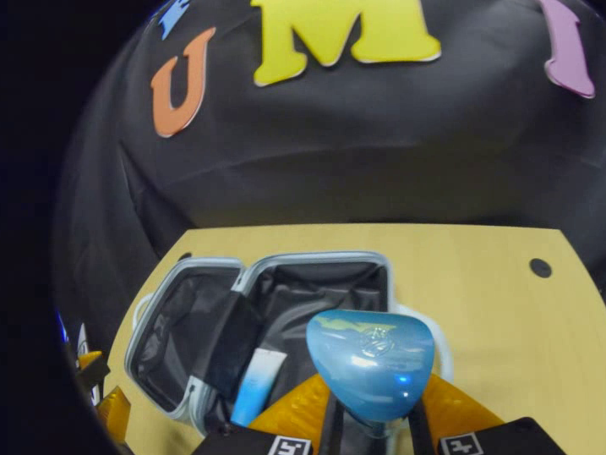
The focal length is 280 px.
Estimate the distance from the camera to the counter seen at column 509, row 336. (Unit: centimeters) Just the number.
28.6
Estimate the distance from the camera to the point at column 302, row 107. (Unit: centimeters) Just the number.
54.5
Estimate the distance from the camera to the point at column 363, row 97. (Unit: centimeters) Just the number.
50.4
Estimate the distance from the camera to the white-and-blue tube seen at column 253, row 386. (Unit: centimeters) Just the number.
30.5
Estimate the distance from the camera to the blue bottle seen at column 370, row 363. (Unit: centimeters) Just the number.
7.4
